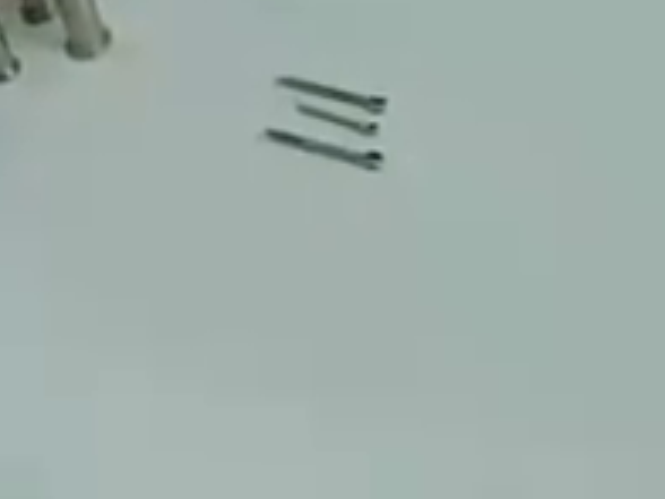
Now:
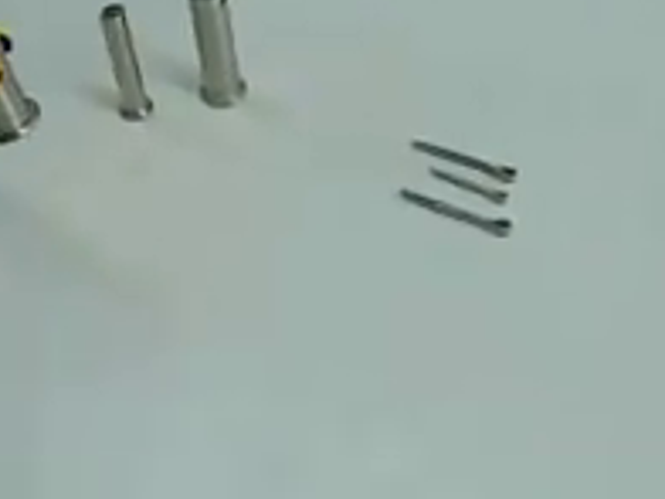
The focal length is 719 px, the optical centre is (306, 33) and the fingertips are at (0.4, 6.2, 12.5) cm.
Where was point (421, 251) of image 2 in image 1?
[285, 192]
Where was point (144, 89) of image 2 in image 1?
[8, 48]
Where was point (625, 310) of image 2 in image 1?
[508, 243]
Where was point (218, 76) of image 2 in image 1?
[81, 27]
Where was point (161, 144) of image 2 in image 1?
[20, 99]
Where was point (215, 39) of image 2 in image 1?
out of view
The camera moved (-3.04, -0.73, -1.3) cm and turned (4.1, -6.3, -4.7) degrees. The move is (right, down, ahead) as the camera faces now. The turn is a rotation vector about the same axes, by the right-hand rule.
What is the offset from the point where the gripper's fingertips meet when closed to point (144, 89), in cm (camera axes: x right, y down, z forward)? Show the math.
In image 1: (8, 48)
Lens distortion: too large to triangulate
Estimated depth ≈ 37.0 cm
Right of the camera ≈ -8.5 cm
Down from the camera ≈ 2.9 cm
From the fingertips = (right, down, depth) - fingertips = (-8.5, 2.9, 37.0) - (0.4, 6.2, 12.5) = (-8.9, -3.3, 24.5) cm
Between the fingers? no
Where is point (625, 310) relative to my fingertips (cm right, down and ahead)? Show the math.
In image 1: (508, 243)
Lens distortion: too large to triangulate
Estimated depth ≈ 24.4 cm
Right of the camera ≈ 12.4 cm
Down from the camera ≈ 10.7 cm
From the fingertips = (right, down, depth) - fingertips = (12.4, 10.7, 24.4) - (0.4, 6.2, 12.5) = (12.0, 4.5, 11.9) cm
Between the fingers? no
